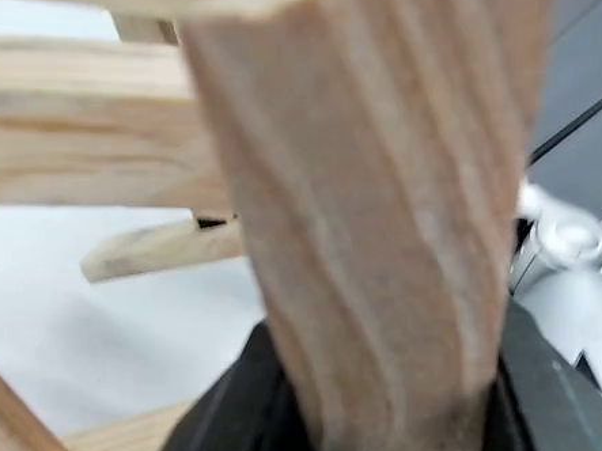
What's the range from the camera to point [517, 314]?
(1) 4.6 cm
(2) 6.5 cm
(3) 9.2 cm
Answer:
2
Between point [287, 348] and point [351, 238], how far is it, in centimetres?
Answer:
1.8 cm
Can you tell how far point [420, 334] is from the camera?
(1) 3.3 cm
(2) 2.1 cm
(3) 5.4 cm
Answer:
3
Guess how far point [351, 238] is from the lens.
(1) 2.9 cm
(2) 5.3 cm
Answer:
2
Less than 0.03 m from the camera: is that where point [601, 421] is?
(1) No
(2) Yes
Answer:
1
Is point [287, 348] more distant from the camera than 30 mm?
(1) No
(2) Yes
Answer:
2
